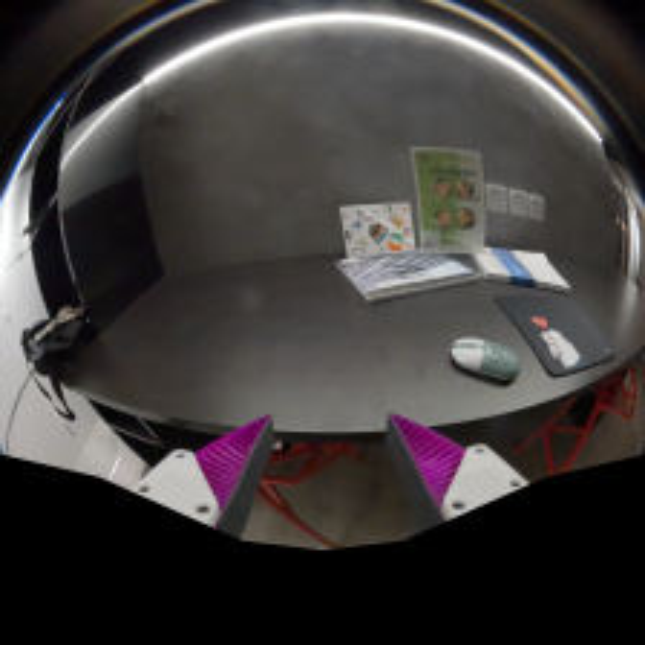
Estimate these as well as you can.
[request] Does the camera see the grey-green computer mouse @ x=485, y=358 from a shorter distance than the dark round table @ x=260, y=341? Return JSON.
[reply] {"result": true}
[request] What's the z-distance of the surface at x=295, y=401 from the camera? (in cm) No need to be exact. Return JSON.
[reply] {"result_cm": 29}
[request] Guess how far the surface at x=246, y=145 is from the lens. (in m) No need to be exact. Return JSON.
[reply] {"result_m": 0.59}
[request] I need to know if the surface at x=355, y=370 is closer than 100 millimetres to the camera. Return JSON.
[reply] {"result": false}
